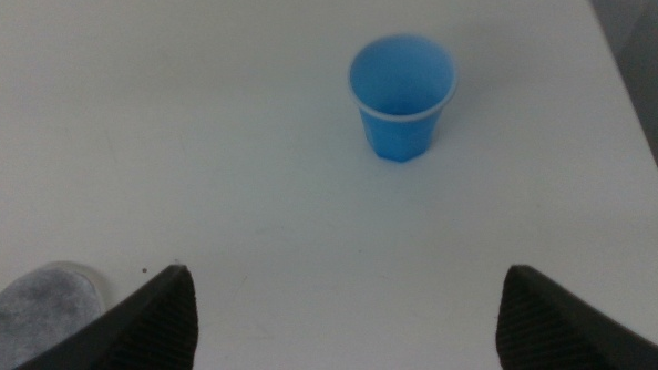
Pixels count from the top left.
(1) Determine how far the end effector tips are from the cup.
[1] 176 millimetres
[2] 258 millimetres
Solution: 2
